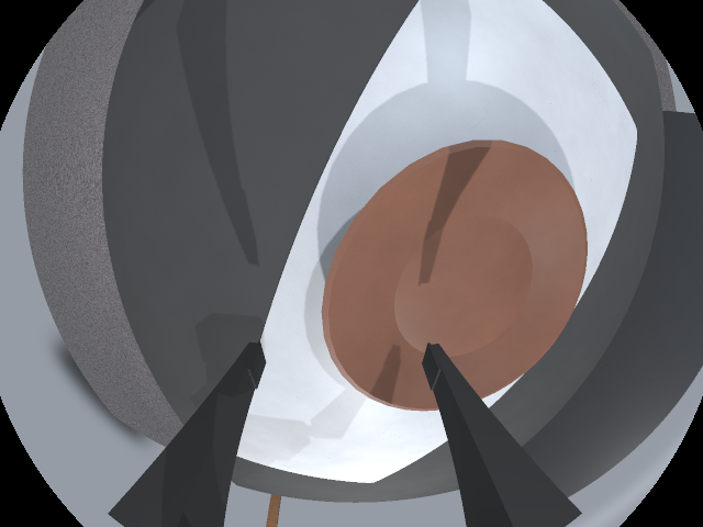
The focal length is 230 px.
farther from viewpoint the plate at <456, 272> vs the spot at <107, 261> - The spot at <107, 261>
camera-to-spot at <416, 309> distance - 123 millimeters
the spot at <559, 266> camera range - 105 millimeters
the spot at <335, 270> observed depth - 92 millimeters
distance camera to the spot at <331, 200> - 105 millimeters
